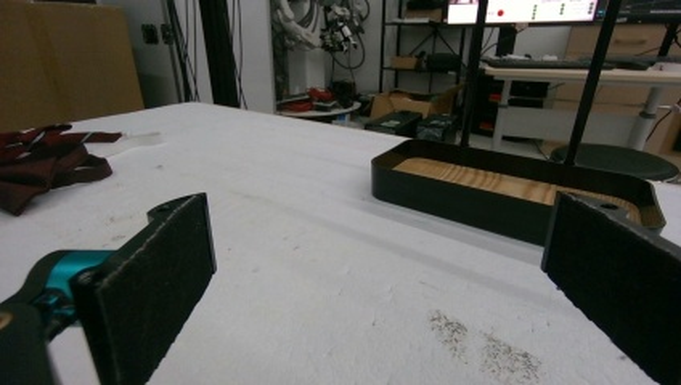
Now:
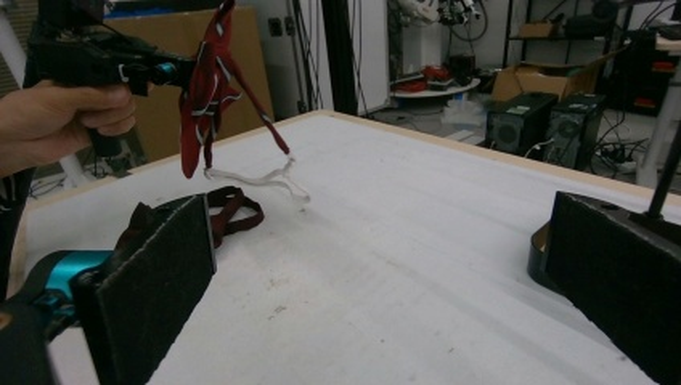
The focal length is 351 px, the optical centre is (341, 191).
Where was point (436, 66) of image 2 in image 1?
[320, 89]
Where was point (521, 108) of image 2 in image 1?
[392, 122]
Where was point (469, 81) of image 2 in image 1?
[351, 103]
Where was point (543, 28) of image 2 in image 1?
[410, 61]
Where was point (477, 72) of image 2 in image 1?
[358, 97]
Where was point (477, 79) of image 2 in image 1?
[358, 103]
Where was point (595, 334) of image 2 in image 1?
[419, 225]
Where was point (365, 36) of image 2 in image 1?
[250, 52]
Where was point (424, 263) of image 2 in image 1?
[280, 195]
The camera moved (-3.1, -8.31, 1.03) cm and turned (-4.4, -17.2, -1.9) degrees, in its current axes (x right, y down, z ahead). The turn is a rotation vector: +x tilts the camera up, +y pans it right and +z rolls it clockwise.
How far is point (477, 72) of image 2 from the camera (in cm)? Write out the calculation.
Same point in image 1: (358, 97)
Lens distortion: small
With the camera's turn undone = (358, 97) rotated by (4.4, 17.2, 1.9) degrees = (474, 63)
Parallax in y = 63 - 72 = -9 px, too small to triangulate
Estimated depth ≈ 303.9 cm
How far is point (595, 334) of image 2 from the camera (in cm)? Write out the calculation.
Same point in image 1: (419, 225)
Lens distortion: small
With the camera's turn undone = (419, 225) rotated by (4.4, 17.2, 1.9) degrees = (540, 205)
Parallax in y = 205 - 334 = -129 px
Pixels from centre = 205 - 191 = 14 px
Depth = (focal length * move down - pixels from centre * move ahead) / parallax = (351 * (-8.31) - 14 * 1.03) / (-129) = (-2916.81 - 14.42) / (-129) = -2931.23 / (-129) = 22.7 cm
